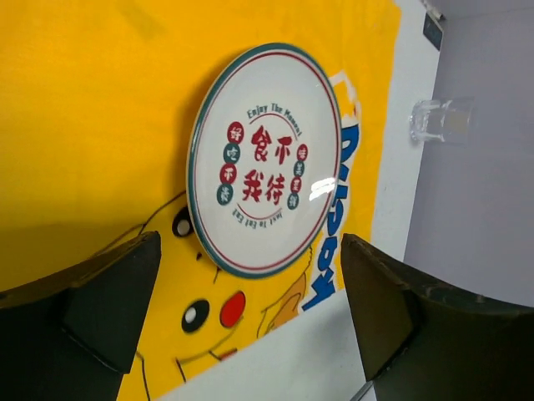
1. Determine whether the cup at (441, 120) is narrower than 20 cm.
Yes.
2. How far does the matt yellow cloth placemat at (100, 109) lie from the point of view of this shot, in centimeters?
Approximately 18 cm.
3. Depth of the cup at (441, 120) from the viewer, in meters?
Approximately 0.53 m.
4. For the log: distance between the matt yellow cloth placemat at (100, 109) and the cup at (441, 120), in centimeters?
Approximately 53 cm.
